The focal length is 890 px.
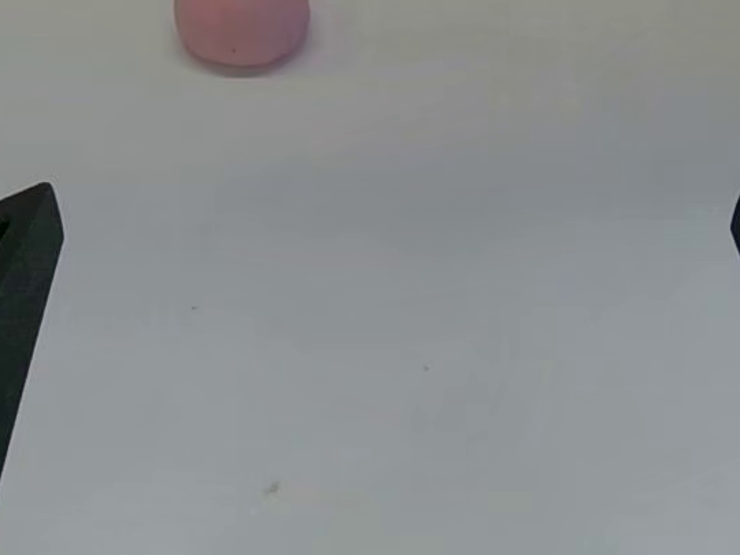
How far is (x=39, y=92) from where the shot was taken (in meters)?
0.390

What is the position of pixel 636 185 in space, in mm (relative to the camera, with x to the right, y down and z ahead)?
(106, -37, 359)

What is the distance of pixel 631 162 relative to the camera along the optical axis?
36.8cm

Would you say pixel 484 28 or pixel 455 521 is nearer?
pixel 455 521

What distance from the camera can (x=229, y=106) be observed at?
38.5 cm

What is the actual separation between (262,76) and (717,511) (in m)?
0.256

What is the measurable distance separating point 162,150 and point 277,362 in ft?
0.390

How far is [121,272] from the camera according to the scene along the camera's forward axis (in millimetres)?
325

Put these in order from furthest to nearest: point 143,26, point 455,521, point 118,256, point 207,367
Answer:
point 143,26 > point 118,256 > point 207,367 > point 455,521

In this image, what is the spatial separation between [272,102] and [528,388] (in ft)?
0.571

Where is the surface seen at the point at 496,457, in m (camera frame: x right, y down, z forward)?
(0.039, 0.056, 0.282)

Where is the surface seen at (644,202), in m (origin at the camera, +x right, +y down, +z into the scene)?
(0.107, -0.030, 0.353)

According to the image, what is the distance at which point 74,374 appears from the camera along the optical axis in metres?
0.296

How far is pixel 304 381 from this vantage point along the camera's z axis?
11.70 inches

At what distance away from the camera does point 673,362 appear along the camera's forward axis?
1.004 ft

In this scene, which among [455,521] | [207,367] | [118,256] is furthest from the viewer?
[118,256]

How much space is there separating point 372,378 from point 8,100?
217 millimetres

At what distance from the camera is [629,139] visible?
37.6cm

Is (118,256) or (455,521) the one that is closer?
(455,521)

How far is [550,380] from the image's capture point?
30.0 centimetres

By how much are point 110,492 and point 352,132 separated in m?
0.181

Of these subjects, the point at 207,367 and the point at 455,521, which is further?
the point at 207,367

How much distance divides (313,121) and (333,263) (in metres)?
0.081
